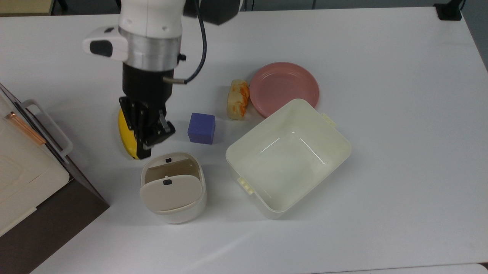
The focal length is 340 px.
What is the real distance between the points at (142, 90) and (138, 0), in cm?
12.6
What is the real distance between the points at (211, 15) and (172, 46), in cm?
9.9
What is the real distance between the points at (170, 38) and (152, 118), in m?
0.13
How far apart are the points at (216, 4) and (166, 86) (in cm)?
14.5
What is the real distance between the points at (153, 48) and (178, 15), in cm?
5.6
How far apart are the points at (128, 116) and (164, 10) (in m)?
0.21
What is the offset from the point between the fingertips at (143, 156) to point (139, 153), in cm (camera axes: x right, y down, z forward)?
-0.1, -0.5, -1.7
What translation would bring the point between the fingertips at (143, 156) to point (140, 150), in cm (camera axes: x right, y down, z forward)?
0.1, -1.1, -2.2
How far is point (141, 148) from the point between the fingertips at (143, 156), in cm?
2.7
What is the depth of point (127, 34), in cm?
45.2
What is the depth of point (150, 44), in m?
0.45
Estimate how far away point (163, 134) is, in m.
0.52
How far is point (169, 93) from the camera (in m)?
0.53
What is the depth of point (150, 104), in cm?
52.0
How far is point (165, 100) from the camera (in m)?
0.52
